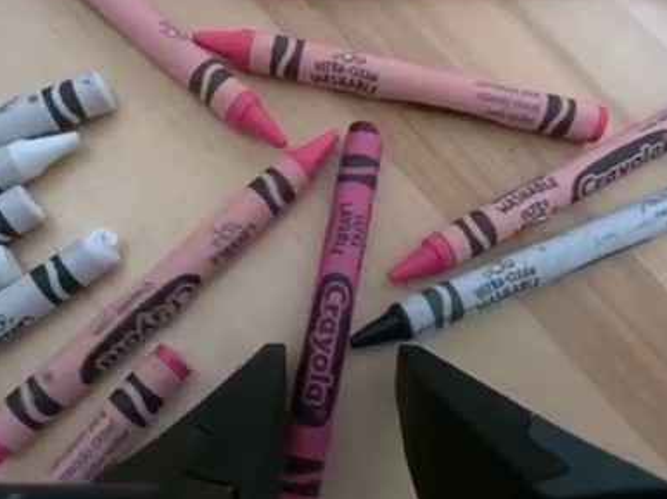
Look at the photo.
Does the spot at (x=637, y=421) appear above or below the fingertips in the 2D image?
In the 2D image, the spot at (x=637, y=421) is below the fingertips.
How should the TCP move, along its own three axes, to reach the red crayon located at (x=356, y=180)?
2 mm to the right, 33 mm up and 17 mm forward in the hand's frame.
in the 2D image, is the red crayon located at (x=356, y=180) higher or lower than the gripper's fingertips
In the 2D image, the red crayon located at (x=356, y=180) appears higher than the gripper's fingertips.
